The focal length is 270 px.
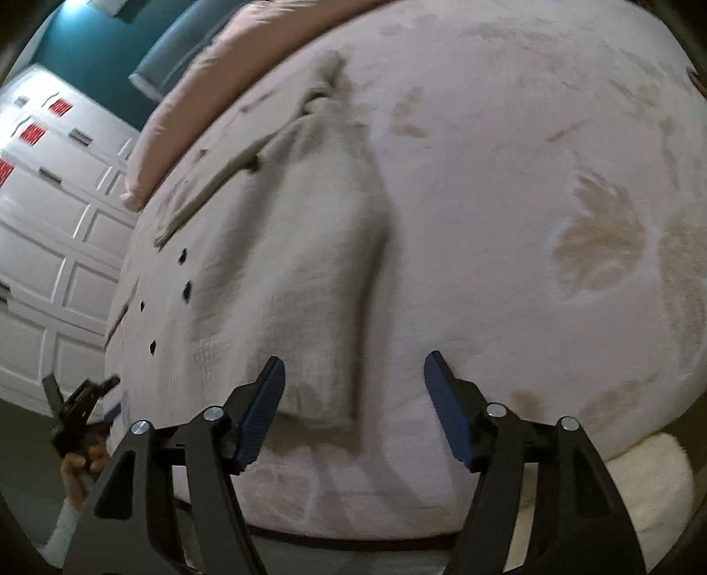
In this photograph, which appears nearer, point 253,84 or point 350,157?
point 350,157

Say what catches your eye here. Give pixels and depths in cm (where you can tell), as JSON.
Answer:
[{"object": "pale pink fuzzy blanket", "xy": [508, 177], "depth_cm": 12.6}, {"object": "small beige garment", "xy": [283, 248]}]

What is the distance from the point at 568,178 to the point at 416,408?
0.148m

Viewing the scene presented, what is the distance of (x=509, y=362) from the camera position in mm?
100

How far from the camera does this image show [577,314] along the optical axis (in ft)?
0.292

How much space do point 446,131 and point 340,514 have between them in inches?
9.96

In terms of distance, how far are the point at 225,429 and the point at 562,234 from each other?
0.162 meters

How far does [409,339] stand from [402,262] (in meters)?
0.043

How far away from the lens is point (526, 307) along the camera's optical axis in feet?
0.340

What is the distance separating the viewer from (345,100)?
247 millimetres

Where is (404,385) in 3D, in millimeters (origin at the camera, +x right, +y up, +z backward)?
(23, -46, -125)

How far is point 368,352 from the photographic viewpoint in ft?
0.461

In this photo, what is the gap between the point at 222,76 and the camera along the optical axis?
1.712 ft

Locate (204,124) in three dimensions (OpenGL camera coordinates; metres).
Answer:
(-0.476, 0.520, -0.628)

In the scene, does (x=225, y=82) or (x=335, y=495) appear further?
(x=225, y=82)

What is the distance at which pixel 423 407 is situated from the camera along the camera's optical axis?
117 millimetres

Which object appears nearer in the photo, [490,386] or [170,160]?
[490,386]

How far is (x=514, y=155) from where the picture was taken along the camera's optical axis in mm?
127
